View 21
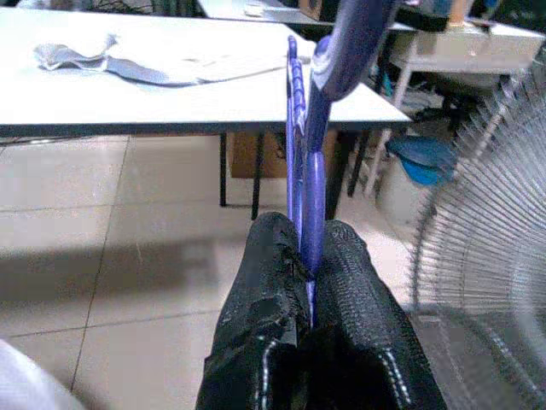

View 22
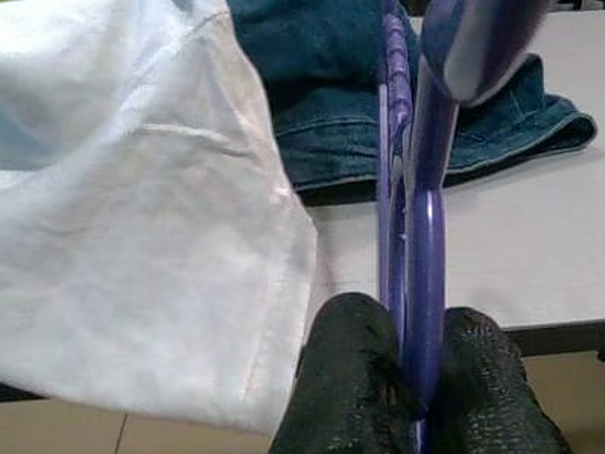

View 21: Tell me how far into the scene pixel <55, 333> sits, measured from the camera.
Somewhere near 928 mm.

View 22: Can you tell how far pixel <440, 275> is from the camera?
Roughly 72 mm.

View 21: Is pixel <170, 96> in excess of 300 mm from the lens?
Yes.

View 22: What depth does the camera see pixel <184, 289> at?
Looks like 226 mm.

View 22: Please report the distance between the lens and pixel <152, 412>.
Roughly 214 mm.

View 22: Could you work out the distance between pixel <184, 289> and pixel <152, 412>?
roughly 45 mm

